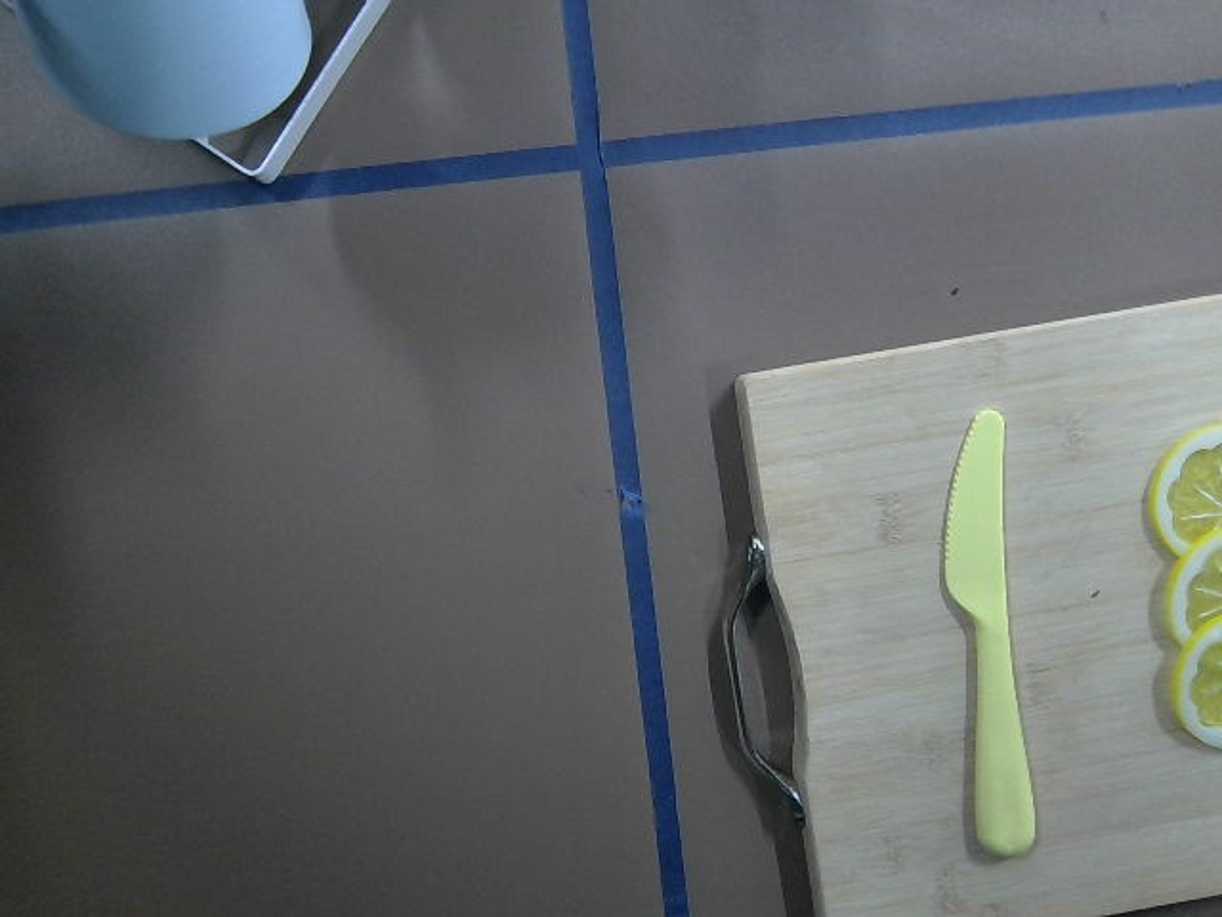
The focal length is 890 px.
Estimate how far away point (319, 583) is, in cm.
34.7
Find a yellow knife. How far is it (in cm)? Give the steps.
Pixel: (974, 553)
Edge pixels: (968, 428), (1002, 855)
Size in the image = √((1002 − 968)² + (855 − 428)²) = 428 px
Actual size ≈ 16.9 cm
Distance from the camera = focal length × actual size ÷ size in the image = 890 × 16.9 ÷ 428 = 35.1 cm
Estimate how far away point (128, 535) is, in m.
0.34
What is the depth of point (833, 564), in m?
0.34
